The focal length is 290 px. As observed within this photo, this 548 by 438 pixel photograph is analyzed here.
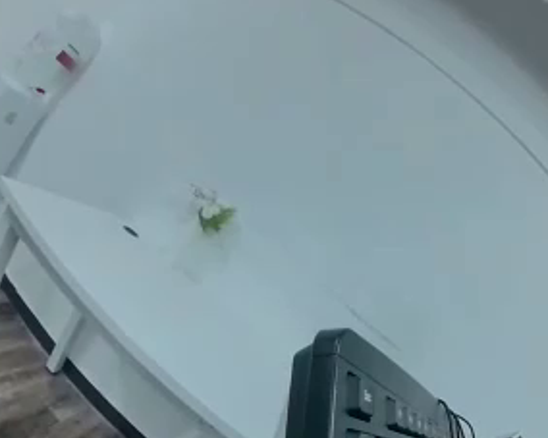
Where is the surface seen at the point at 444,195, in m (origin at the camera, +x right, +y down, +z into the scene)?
(0.727, -0.135, 1.154)

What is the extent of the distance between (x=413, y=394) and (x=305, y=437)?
0.073m

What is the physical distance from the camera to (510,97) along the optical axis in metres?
1.248

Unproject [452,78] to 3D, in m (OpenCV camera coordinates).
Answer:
(0.838, -0.765, 1.302)

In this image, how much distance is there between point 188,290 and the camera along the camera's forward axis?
1042 mm

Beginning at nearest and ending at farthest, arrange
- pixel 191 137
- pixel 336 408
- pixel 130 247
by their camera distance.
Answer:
pixel 336 408 → pixel 130 247 → pixel 191 137

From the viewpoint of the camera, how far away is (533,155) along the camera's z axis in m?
1.151

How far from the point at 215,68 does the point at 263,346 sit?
130.5 centimetres

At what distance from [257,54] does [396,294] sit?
1.305 m

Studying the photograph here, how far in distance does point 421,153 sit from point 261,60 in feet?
2.864

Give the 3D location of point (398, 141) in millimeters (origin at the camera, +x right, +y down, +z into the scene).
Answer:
(529, -364, 1242)

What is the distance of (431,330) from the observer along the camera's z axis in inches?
39.82

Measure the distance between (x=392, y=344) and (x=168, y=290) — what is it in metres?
0.863

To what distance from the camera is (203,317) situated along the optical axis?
90.3cm

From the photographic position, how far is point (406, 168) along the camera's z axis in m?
1.206

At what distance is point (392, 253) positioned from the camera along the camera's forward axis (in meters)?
1.118

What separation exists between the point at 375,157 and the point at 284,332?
83.6cm

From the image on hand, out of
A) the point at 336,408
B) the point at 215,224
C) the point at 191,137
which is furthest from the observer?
the point at 191,137

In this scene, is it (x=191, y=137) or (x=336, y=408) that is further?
(x=191, y=137)

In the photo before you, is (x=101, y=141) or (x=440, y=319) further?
(x=101, y=141)

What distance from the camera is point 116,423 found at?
41.91 inches

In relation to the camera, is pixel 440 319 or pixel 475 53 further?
pixel 475 53

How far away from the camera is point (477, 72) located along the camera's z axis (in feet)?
4.268
